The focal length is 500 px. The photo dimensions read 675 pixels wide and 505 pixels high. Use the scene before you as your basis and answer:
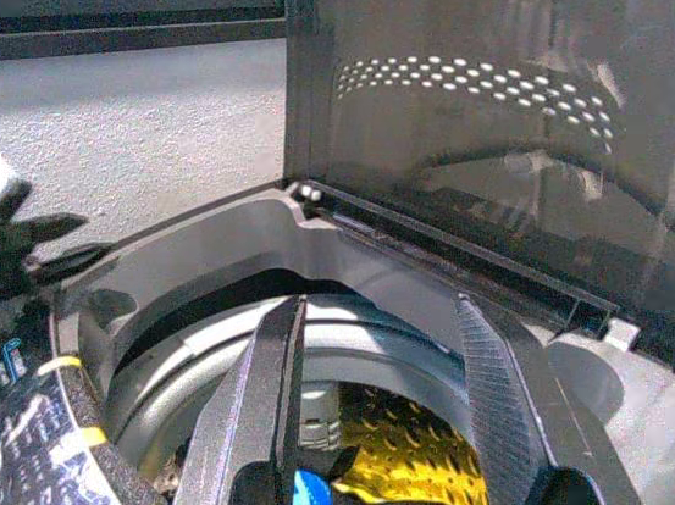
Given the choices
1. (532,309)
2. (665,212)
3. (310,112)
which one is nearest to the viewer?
(665,212)

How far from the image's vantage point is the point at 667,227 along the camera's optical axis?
311 millimetres

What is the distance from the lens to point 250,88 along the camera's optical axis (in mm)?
641

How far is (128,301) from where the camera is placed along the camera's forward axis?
0.467 meters

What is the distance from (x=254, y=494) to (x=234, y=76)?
621mm

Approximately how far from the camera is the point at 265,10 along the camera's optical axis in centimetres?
61.7

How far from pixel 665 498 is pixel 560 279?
172 mm

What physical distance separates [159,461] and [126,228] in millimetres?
279

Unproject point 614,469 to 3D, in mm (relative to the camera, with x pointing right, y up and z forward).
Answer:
(37, -29, 67)

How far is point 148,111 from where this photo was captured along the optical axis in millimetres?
575

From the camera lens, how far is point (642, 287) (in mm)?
336

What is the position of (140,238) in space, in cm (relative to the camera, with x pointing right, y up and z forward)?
(-19.4, 1.4, 48.6)

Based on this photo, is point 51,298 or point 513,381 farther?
point 51,298

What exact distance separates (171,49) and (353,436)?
551 mm

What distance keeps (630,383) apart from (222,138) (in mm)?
525

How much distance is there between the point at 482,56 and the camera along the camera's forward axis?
0.371 m

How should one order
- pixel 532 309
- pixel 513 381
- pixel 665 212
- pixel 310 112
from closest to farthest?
pixel 513 381
pixel 665 212
pixel 532 309
pixel 310 112

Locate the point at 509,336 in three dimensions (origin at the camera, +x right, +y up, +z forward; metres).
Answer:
(0.030, -0.015, 0.087)

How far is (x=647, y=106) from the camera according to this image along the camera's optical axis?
29.8cm

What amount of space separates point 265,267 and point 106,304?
0.182 m

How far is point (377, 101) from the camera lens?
45.6cm

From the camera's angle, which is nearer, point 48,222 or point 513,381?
point 513,381

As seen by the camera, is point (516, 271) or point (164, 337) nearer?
point (516, 271)
